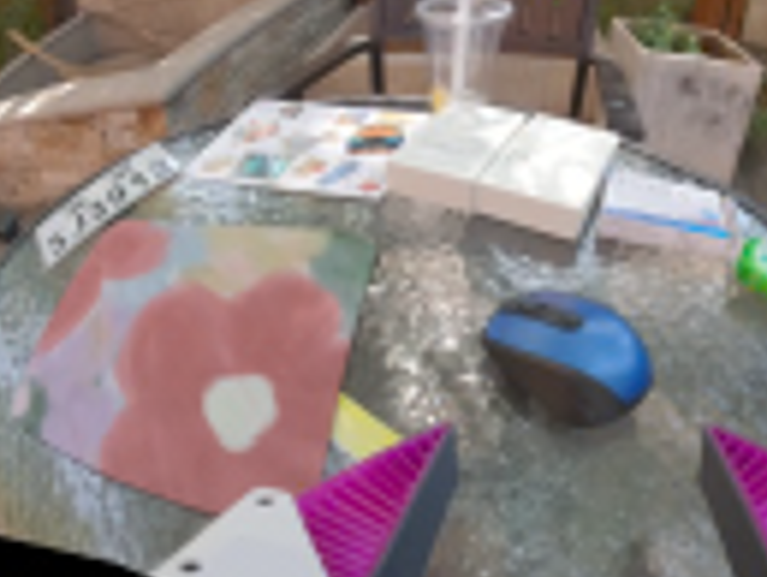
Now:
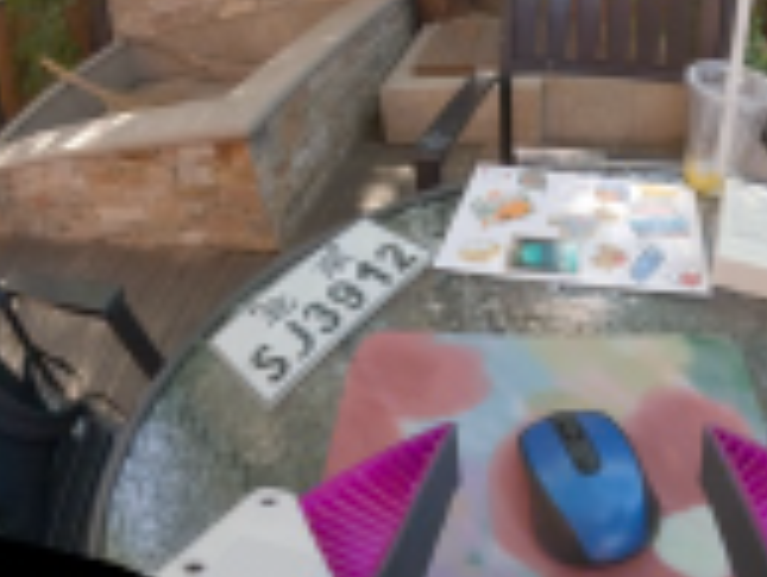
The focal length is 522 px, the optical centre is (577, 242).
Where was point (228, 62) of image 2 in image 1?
[175, 37]
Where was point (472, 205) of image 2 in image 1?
[235, 130]
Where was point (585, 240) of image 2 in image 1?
[298, 155]
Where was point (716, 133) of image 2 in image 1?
[443, 55]
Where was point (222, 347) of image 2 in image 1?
[39, 234]
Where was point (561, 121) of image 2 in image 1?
hidden
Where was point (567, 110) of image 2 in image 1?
hidden
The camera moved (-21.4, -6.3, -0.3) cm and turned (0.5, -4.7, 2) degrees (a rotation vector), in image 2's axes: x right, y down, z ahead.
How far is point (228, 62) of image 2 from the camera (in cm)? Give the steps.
Same point in image 1: (175, 37)
Lens distortion: too large to triangulate
Depth ≈ 273.8 cm
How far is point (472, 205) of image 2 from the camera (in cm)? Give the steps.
Same point in image 1: (235, 130)
Lens distortion: too large to triangulate
Depth ≈ 45.1 cm
